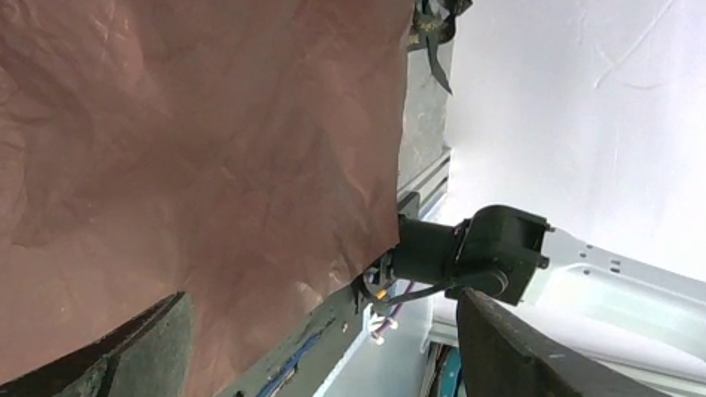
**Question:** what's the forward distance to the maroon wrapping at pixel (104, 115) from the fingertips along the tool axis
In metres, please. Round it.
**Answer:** roughly 0.08 metres

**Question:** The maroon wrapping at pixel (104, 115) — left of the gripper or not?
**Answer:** yes

